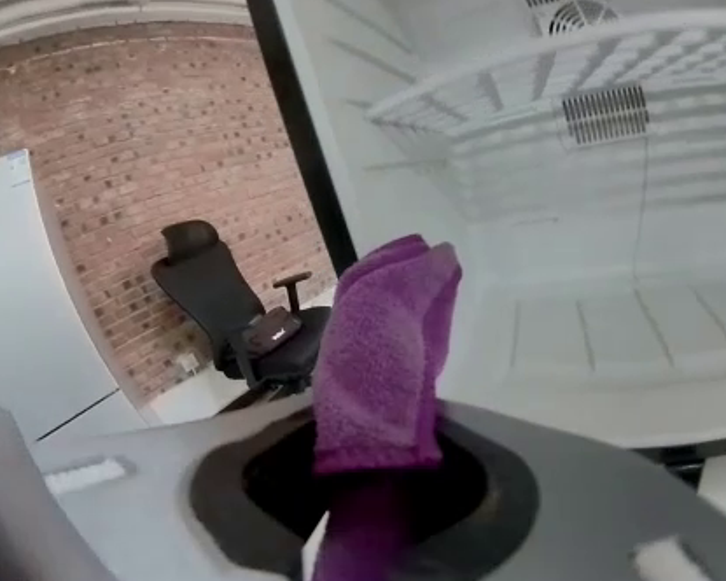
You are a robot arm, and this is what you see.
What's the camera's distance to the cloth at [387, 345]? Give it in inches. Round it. 3 inches.
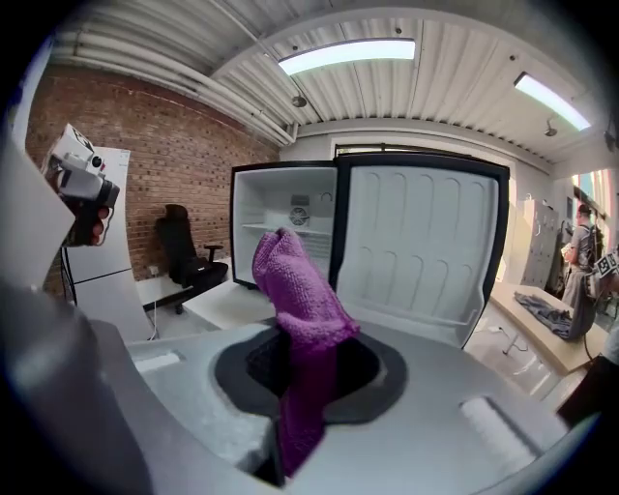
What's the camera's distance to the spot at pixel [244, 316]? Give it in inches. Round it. 16 inches.
